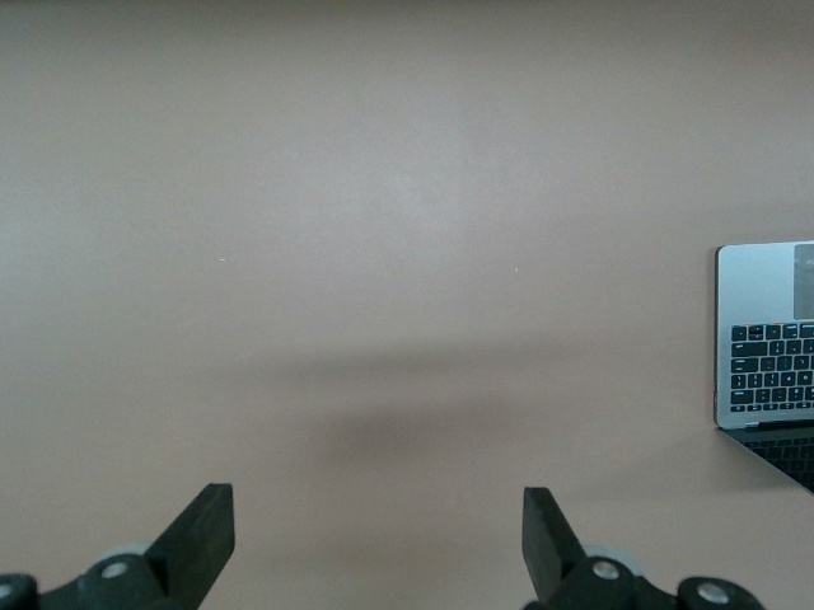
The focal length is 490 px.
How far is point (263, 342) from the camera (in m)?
0.557
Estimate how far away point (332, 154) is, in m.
0.537
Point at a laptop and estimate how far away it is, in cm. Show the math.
Location: (765, 295)
Opposite edges: (764, 244), (764, 458)
Span in the image = 458 - 244 = 214 px
True span ≈ 23.1 cm
Depth = focal length × true span / span in the image = 490 × 23.1 / 214 = 52.9 cm
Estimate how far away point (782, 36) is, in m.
0.525
